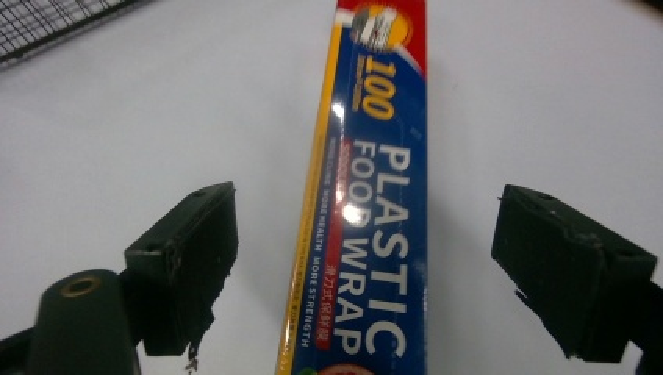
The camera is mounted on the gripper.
Range to the box at (368, 203)? (in meters) No need to be exact. Answer: approx. 0.14 meters
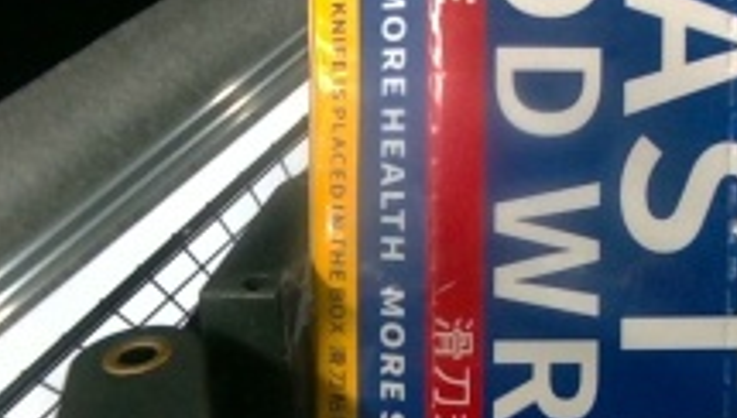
Range to the box at (639, 190)? (in meters) No need to be exact. Answer: approx. 0.06 meters
